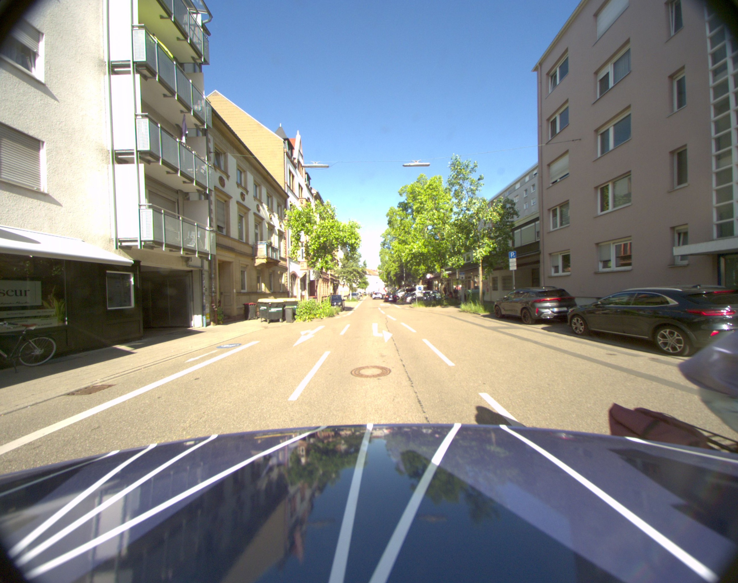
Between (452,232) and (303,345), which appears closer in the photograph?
(303,345)

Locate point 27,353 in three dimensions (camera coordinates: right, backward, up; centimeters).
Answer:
(-776, -586, -135)

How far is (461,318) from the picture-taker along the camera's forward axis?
1545 cm

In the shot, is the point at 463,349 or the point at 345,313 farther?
the point at 345,313

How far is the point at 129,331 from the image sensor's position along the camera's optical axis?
8679 mm

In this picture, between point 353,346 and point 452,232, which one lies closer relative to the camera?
point 353,346

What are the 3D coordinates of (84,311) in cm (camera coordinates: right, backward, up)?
(-810, -736, -50)

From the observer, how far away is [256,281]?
18.2m

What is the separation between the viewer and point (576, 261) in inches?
549

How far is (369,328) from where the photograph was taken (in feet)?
38.8

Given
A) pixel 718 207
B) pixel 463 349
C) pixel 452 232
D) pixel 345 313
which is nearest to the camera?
pixel 463 349

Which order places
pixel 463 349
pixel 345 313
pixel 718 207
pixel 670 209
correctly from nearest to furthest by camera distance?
pixel 463 349 < pixel 718 207 < pixel 670 209 < pixel 345 313

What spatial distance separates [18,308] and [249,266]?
1146 centimetres

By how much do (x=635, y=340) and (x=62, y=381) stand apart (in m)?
13.3

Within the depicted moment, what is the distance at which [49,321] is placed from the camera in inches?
266

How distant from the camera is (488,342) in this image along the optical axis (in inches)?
327

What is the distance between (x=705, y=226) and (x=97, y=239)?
19168mm

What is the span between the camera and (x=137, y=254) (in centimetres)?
911

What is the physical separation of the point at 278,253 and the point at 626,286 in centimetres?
2038

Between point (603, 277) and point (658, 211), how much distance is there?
134 inches

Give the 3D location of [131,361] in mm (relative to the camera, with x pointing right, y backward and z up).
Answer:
(-6530, -7079, -1830)

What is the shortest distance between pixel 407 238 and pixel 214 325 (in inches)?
1118

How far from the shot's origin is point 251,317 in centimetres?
1585
